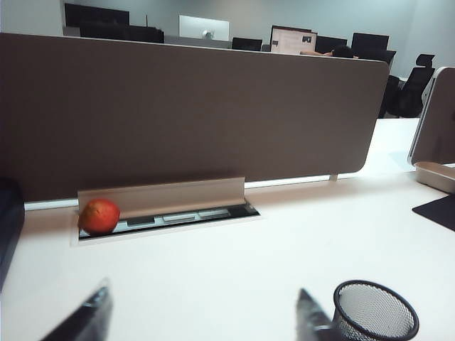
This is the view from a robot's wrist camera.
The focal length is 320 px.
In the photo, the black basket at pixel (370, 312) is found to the right of the gripper.
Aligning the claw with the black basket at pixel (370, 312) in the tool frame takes 17.5 centimeters right and 26.5 centimeters down.
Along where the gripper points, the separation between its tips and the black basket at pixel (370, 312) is 20.1 centimeters.
